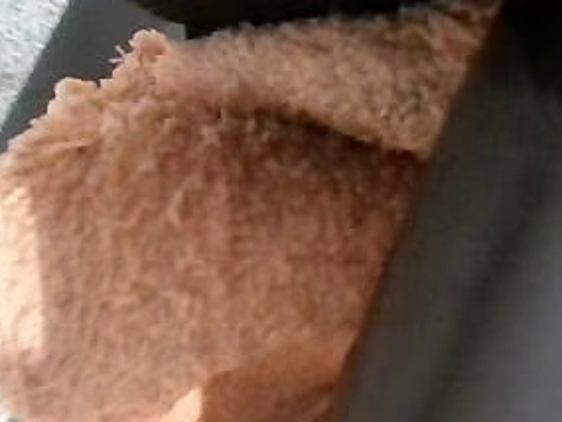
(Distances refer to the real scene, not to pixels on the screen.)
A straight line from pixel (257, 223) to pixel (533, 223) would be 4 cm long.
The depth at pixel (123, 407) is 9 cm.
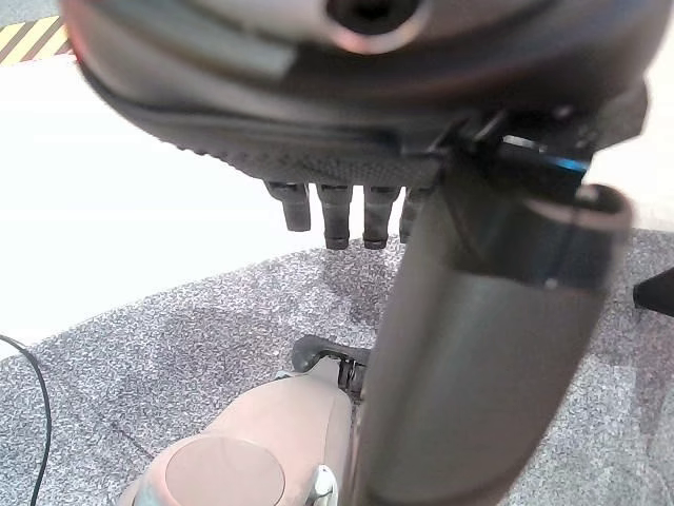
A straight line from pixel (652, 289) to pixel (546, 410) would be 56 cm long.
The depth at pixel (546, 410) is 10 cm.
